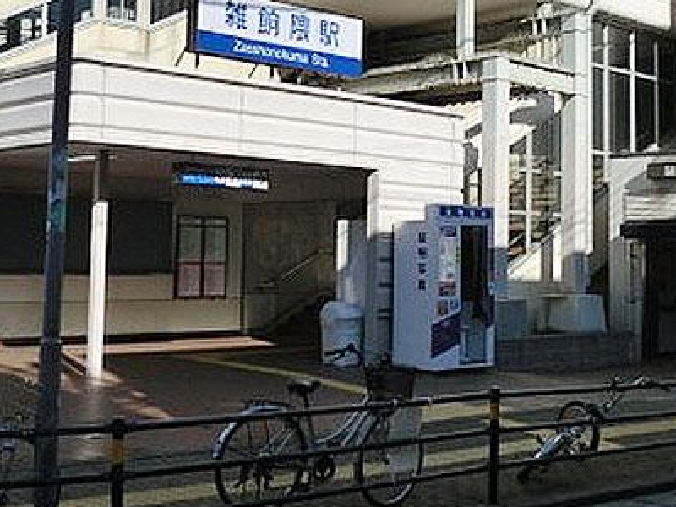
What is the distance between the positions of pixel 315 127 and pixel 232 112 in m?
1.62

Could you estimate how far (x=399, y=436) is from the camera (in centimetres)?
835

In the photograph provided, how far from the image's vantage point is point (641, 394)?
15766mm

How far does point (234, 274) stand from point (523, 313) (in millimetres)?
6967

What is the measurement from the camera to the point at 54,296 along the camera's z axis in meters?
6.46

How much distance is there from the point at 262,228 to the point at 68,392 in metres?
11.2

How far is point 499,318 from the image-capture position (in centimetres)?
1896

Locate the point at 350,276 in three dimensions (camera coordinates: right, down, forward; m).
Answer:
(0.20, 0.36, 18.01)

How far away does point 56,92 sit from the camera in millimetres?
6638

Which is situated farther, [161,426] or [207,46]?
[207,46]

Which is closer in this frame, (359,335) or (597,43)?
(359,335)

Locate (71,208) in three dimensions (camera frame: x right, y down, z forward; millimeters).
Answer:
(-5150, -870, 21512)

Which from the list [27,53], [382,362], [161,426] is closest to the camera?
[161,426]

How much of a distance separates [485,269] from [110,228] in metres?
7.89

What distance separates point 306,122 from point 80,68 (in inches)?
147

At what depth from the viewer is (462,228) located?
17107mm

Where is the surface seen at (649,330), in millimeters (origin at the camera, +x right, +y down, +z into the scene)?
(6098, 1488, 22065)

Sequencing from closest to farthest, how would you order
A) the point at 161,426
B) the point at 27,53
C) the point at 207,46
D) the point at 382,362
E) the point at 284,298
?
the point at 161,426, the point at 382,362, the point at 207,46, the point at 27,53, the point at 284,298

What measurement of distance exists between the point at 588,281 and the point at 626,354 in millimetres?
2021

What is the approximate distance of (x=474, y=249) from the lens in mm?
17306

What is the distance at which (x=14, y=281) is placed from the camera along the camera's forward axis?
2044 centimetres

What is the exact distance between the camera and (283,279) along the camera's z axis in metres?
24.6

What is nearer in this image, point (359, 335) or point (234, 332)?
point (359, 335)
